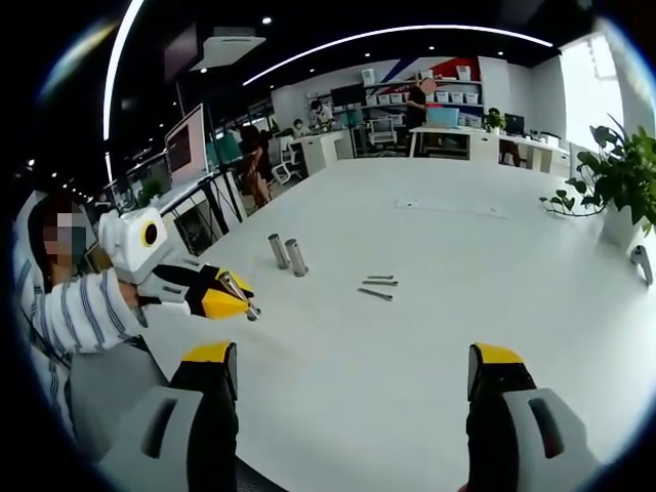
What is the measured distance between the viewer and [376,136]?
13.565 ft

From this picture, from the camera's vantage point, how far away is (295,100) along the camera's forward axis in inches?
195.67

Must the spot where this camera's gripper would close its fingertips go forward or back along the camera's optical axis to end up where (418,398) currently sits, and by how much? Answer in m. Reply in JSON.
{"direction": "forward", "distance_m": 0.046}

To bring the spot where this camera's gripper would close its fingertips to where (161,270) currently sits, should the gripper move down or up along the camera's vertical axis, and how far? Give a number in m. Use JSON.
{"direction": "up", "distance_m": 0.040}

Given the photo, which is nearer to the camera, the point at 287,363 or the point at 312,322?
the point at 287,363

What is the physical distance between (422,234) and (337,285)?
0.656ft

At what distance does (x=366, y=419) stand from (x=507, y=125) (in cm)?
379.7

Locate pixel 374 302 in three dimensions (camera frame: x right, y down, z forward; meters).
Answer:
(0.045, 0.071, 0.291)

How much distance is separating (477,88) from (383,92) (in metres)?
2.375

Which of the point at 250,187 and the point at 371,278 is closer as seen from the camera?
the point at 371,278

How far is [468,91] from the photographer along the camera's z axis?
3268 mm

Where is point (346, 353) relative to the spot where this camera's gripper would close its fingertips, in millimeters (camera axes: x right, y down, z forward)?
(2, 57, 108)

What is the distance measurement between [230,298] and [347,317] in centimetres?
15.3

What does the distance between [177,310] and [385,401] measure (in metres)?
0.226

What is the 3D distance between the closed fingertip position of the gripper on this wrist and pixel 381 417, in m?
0.112

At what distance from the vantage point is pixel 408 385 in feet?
0.610

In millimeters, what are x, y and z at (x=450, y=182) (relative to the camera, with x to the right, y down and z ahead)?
(354, -221, 622)

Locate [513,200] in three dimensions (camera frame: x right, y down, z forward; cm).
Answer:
(49.2, -14.5, 47.1)

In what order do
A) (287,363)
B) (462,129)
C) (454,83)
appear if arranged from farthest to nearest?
1. (454,83)
2. (462,129)
3. (287,363)

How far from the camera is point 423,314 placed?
0.848ft

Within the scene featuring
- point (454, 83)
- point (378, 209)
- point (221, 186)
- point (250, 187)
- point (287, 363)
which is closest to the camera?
point (287, 363)

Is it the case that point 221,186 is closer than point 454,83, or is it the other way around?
point 221,186

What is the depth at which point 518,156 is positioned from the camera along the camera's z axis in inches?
94.45

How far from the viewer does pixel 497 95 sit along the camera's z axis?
2.907 m

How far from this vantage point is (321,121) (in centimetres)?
410.5

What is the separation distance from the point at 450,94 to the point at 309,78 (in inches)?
147.25

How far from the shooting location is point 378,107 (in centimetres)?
458.6
